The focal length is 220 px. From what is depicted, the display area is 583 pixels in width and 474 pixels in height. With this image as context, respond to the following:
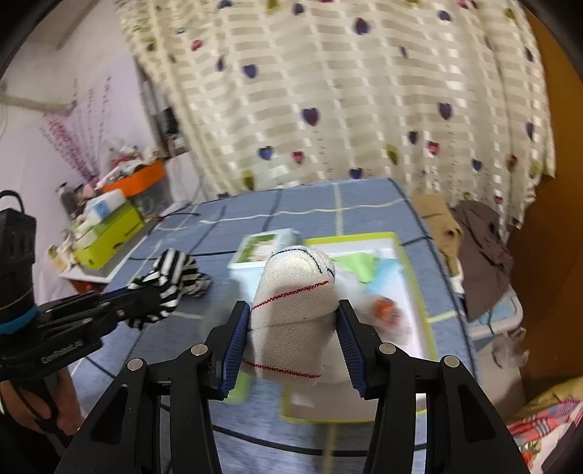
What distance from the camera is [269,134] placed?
2.033 ft

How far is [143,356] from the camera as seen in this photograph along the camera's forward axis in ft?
0.90

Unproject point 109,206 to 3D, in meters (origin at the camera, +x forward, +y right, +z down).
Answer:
(0.570, -0.614, -0.141)

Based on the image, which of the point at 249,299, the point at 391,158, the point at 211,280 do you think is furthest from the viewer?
the point at 391,158

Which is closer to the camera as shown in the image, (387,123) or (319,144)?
(387,123)

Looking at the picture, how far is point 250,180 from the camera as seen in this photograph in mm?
705

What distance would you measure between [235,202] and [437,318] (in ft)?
2.02

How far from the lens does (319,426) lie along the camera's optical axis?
6.79 inches

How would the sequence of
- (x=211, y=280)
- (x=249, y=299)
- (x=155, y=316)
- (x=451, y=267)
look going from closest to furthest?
(x=155, y=316)
(x=249, y=299)
(x=211, y=280)
(x=451, y=267)

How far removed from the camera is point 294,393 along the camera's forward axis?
20.3 centimetres

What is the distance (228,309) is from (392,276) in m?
0.23

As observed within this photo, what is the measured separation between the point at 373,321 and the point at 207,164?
0.68 metres

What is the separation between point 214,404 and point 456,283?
0.65m

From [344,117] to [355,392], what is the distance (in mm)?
653

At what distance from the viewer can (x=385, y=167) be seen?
2.177ft

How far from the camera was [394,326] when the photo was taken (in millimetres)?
224

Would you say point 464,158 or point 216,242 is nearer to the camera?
point 216,242

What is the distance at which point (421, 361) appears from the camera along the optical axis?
6.8 cm

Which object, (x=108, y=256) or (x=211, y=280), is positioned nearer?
(x=211, y=280)

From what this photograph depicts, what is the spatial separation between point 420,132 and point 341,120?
25.4cm

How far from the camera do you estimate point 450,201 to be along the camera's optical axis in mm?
690

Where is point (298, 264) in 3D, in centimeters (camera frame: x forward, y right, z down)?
(11.5, 0.4, 0.9)

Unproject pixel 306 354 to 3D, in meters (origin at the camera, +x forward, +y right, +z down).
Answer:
(0.099, 0.008, 0.051)
